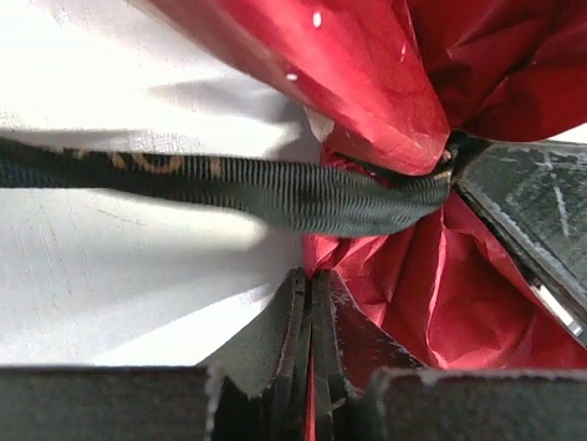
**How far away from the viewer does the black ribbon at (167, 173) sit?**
Along the camera's viewing axis, the black ribbon at (167, 173) is 10.6 cm out.

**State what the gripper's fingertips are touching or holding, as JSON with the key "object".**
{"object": "crumpled red material"}

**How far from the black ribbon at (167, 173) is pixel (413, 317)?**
The black ribbon at (167, 173) lies at a distance from pixel (413, 317) of about 8.7 cm.

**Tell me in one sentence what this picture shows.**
A close-up of dark gripper fingers at crumpled, shiny red material with a black ribbed ribbon across it, against a white surface.

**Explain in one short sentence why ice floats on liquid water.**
Ice floats because it is less dense than liquid water.

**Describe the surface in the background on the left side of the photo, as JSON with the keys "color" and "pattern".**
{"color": "white", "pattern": "plain"}

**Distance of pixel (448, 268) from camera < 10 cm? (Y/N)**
N

